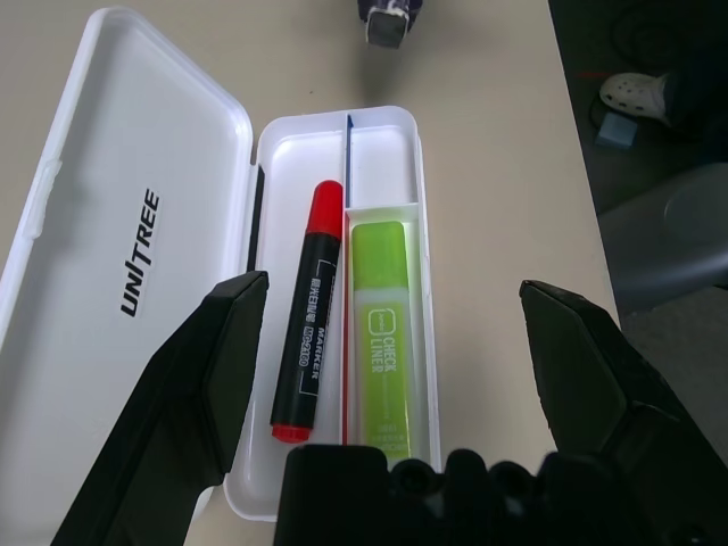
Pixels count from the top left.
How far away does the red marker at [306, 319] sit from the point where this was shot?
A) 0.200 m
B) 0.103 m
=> A
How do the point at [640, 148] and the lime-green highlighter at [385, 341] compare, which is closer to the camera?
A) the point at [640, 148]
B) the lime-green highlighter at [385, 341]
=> B
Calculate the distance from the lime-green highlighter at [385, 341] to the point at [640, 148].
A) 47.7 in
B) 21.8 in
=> A
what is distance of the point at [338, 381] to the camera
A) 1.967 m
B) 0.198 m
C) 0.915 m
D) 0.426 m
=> B
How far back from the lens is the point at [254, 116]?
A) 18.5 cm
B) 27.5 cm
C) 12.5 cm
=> B
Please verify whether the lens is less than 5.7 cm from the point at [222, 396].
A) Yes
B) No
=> B
